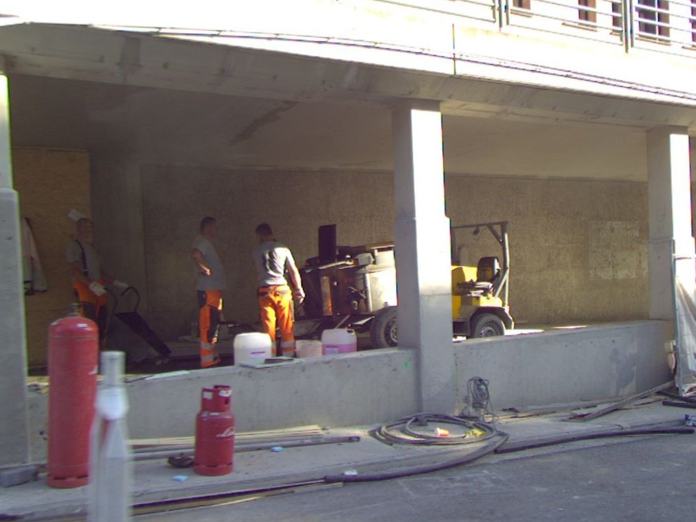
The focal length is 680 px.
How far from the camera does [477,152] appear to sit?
11659mm

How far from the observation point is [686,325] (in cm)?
887

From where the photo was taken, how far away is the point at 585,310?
584 inches

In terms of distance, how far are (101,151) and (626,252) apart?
11.5 m

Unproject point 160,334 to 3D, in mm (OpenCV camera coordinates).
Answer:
(-2874, 1090, 10465)

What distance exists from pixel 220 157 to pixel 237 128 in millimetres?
2172

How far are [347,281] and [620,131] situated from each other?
501cm

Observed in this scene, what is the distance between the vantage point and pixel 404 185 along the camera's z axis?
7125 millimetres

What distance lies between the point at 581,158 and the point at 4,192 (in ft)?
34.2

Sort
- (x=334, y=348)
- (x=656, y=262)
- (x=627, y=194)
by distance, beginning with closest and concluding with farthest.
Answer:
1. (x=334, y=348)
2. (x=656, y=262)
3. (x=627, y=194)

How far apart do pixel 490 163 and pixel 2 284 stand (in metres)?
9.51

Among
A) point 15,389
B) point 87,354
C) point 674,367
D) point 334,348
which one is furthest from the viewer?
point 674,367

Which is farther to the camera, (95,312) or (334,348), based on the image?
(95,312)

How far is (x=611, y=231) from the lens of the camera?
15.2 meters

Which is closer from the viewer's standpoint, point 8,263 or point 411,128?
point 8,263

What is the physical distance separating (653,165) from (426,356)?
457cm

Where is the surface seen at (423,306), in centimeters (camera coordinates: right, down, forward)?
(80, 46, 707)

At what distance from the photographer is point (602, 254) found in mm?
15073

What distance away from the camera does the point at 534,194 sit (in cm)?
1421

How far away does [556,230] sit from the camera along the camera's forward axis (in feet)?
47.5

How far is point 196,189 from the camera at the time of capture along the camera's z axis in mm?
10843

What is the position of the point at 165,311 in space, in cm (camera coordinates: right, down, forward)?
(-282, 76, 1055)

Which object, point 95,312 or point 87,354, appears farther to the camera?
point 95,312
